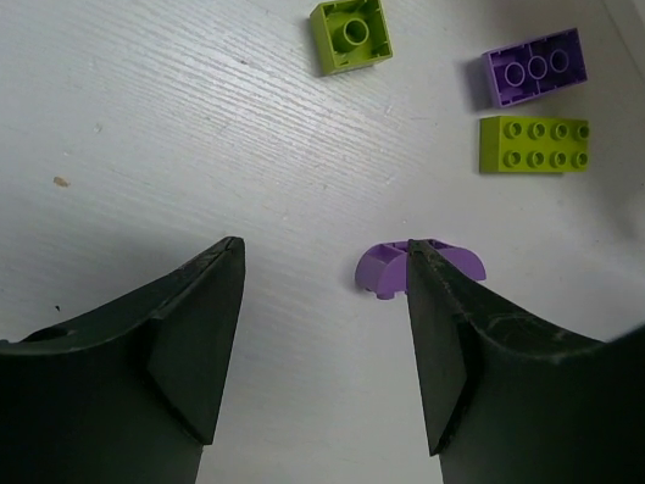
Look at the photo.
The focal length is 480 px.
Prompt: Along the approach vector, what's the offset from the TCP to the square lime brick seen at (348, 27)? Round it. Say it as you would aloud.
Response: Thirteen centimetres

Prompt: Along the approach vector, what's the offset from the TCP to the curved purple brick seen at (381, 271)? Round it. Say it as you would aloud.
Response: Four centimetres

